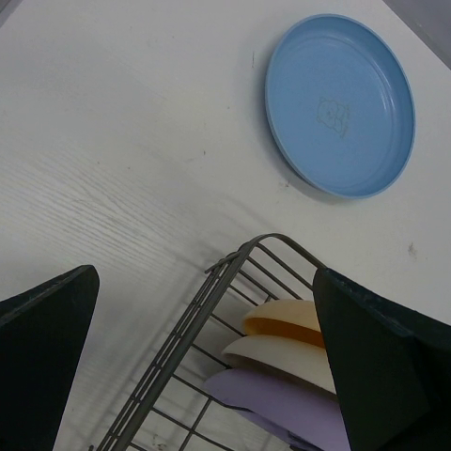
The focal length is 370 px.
What's the lateral misalignment of the purple plate at (288, 411) relative to the jaws (centimetres)? Tell me briefly. 4.5 centimetres right, more or less.
The blue plate at (340, 110) — left of the gripper or not? Nope.
how far forward along the approach axis is the blue plate at (340, 110) relative to the finger tips
[centimetres] Tell me briefly. Close to 28.7 centimetres.
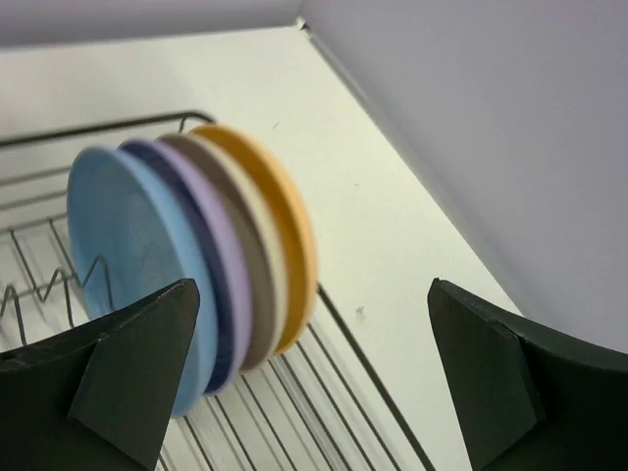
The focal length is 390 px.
What's the lateral misalignment of the dish rack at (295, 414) relative to the jaws (centimetres)? Tell me briefly. 1.5 centimetres left, more or less.
The purple plate at (197, 196) — left of the gripper or not? Yep.
how far forward along the approach axis is the yellow-orange plate at (253, 157) relative to the finger tips
[centimetres] Tell me briefly. Close to 13.1 centimetres.
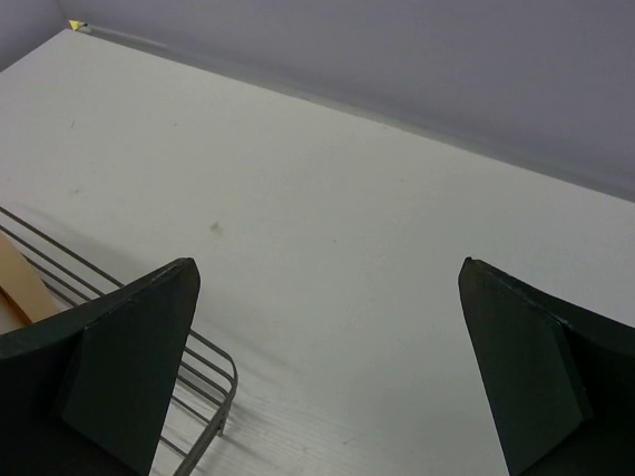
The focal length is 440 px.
What's the lateral misalignment of the dish rack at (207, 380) relative to the jaws (centimetres)? Tell me briefly. 11.0 centimetres left, more or less.
how far forward along the approach axis is the dish rack relative to the finger tips
[centimetres] Tell me briefly. Close to 6.2 centimetres.
